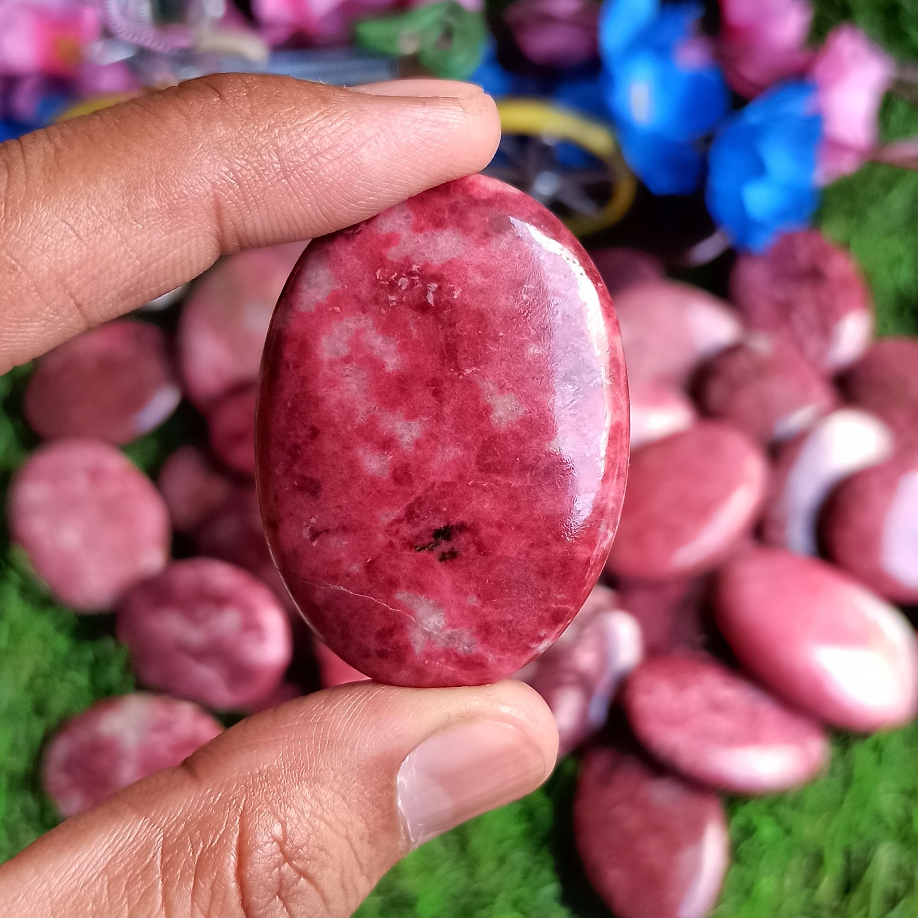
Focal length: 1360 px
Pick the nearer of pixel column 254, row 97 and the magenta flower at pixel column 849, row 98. pixel column 254, row 97
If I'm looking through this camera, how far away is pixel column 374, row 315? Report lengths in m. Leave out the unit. 0.140
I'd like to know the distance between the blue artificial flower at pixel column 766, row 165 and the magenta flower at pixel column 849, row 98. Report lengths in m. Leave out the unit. 0.022
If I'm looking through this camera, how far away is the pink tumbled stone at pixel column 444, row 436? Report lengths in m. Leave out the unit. 0.140
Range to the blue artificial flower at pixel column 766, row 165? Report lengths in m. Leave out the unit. 0.224
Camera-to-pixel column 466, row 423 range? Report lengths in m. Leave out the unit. 0.140
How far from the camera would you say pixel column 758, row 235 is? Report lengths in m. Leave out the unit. 0.228
